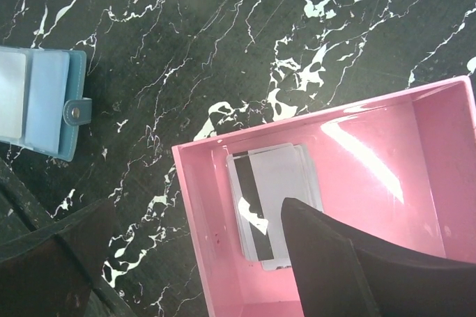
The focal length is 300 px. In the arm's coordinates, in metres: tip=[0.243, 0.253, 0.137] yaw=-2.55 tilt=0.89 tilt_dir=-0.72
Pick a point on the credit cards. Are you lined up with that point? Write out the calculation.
Credit cards: at (271, 199)
Going straight down, the gripper lands at: (227, 182)
Gap right in the picture ~ 0.035 m
Gap up in the picture ~ -0.013 m
Picture right, in the arm's axes = (cos(yaw), sin(yaw)) = (cos(-2.55), sin(-2.55)) = (-0.830, -0.558)
Picture up, in the arm's axes = (-sin(yaw), cos(yaw)) = (0.558, -0.830)
Move = gap right * picture right + gap up * picture up = 0.035 * (-0.830, -0.558) + (-0.013) * (0.558, -0.830) = (-0.036, -0.009) m
Goal = tip + move = (0.243, 0.253) + (-0.036, -0.009) = (0.207, 0.244) m
Distance to move = sqrt((-0.036)**2 + (-0.009)**2) = 0.037 m
Lined up (within 0.02 m)? 0.037 >= 0.02, so no
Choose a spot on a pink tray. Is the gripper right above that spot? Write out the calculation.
Pink tray: at (198, 204)
Going straight down, the gripper lands at: (227, 182)
Gap right in the picture ~ -0.012 m
Gap up in the picture ~ -0.011 m
Picture right, in the arm's axes = (cos(yaw), sin(yaw)) = (cos(-2.55), sin(-2.55)) = (-0.830, -0.558)
Picture up, in the arm's axes = (-sin(yaw), cos(yaw)) = (0.558, -0.830)
Move = gap right * picture right + gap up * picture up = -0.012 * (-0.830, -0.558) + (-0.011) * (0.558, -0.830) = (0.004, 0.016) m
Goal = tip + move = (0.243, 0.253) + (0.004, 0.016) = (0.247, 0.269) m
Distance to move = sqrt(0.004**2 + 0.016**2) = 0.016 m
Lined up (within 0.02 m)? 0.016 < 0.02, so yes
